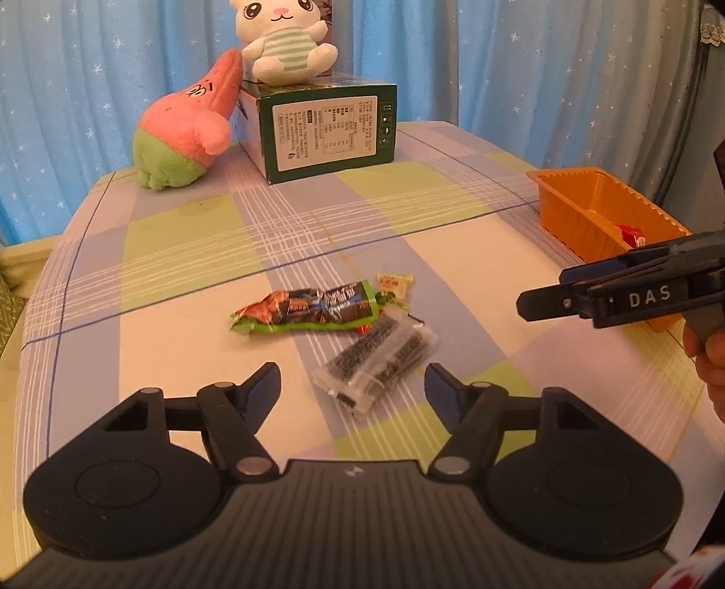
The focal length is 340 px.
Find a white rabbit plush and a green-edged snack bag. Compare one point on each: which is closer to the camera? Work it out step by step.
White rabbit plush: pixel (283, 33), depth ≈ 34.4 cm
Green-edged snack bag: pixel (351, 305), depth ≈ 24.8 cm
Comparison: 24.8 < 34.4
Closer: green-edged snack bag
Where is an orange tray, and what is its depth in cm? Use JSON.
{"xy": [582, 217], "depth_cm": 30.1}
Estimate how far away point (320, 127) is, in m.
0.414
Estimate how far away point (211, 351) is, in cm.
23.7
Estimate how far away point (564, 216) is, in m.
0.332
